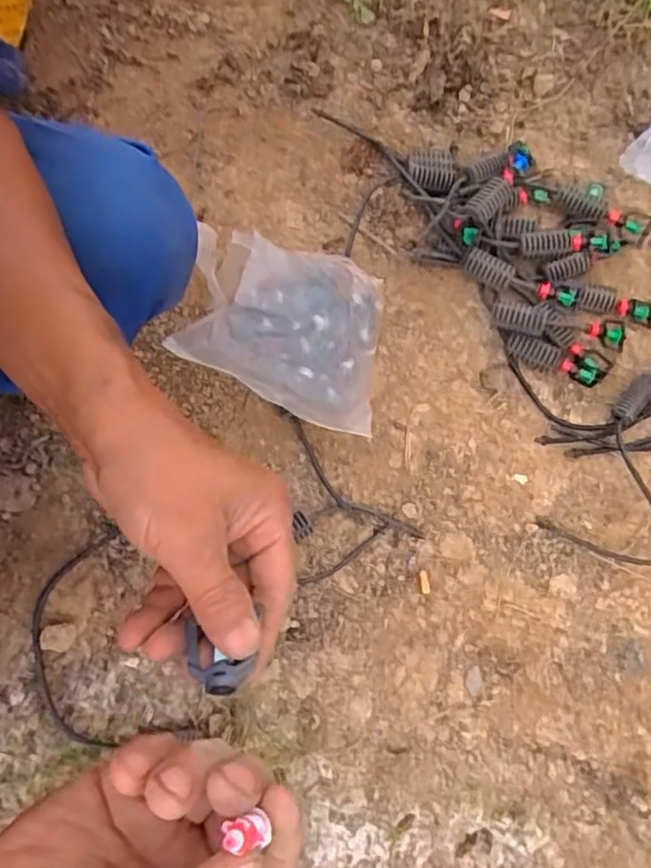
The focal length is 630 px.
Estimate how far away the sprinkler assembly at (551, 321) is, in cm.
69.7
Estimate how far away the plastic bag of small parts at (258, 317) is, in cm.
65.6
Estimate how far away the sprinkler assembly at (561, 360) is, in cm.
70.3
